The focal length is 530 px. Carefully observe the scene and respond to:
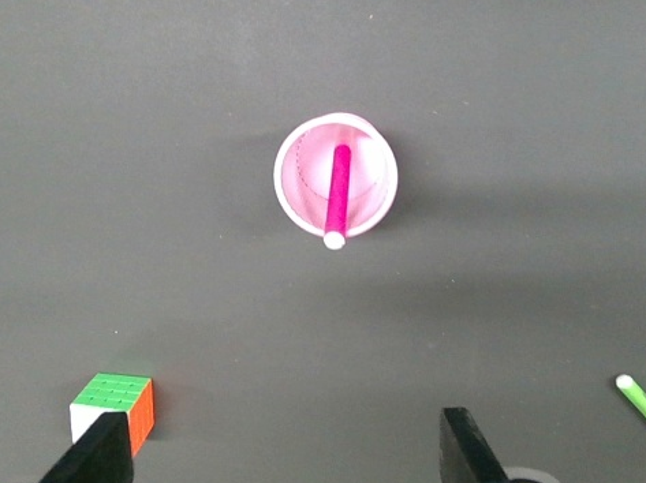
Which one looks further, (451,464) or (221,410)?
(221,410)

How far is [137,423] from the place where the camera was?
53.1 centimetres

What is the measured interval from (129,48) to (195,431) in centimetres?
39.8

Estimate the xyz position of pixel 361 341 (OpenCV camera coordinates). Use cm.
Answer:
(3.9, 10.1, 53.3)

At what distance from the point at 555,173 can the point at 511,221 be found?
56mm

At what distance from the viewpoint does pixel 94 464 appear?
0.415 feet

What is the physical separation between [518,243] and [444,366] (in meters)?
0.14

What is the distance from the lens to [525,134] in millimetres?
462

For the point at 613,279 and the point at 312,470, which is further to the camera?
the point at 312,470

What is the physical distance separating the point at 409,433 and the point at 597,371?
20.0 cm

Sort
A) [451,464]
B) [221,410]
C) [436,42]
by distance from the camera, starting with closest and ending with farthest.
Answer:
1. [451,464]
2. [436,42]
3. [221,410]

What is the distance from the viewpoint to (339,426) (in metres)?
0.56

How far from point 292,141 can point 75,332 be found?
338 mm

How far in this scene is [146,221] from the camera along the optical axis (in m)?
0.51

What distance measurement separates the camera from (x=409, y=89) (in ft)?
1.50

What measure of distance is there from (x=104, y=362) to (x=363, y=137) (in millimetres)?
361

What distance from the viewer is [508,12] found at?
43.4cm

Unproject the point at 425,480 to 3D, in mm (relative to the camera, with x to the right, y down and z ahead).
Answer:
(112, 263, 577)

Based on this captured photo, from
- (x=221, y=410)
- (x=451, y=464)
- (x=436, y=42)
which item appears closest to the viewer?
(x=451, y=464)

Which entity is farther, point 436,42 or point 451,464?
point 436,42

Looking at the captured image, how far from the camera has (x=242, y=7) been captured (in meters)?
0.45

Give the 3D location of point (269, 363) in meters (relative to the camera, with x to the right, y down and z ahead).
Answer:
(-0.055, 0.126, 0.547)

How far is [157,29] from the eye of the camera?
17.98 inches
